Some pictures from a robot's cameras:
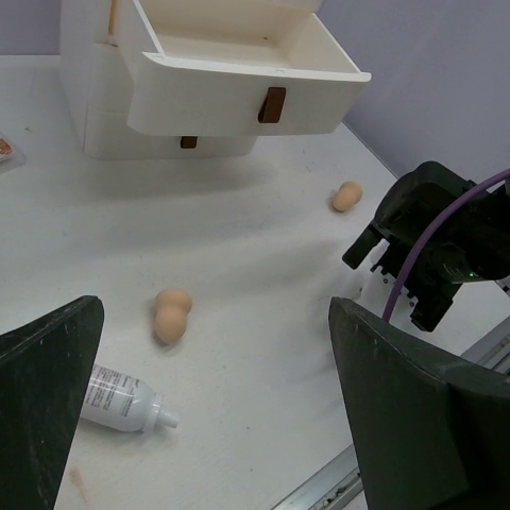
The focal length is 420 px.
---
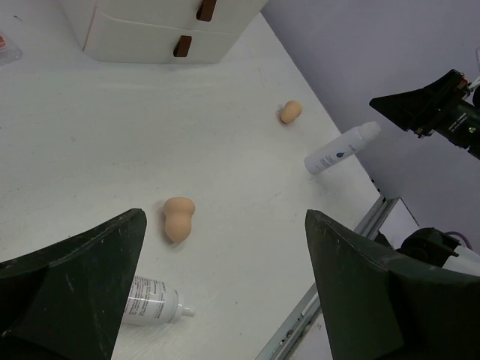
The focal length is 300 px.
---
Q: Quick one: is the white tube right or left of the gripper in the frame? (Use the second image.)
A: Right.
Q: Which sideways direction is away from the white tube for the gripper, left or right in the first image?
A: Right.
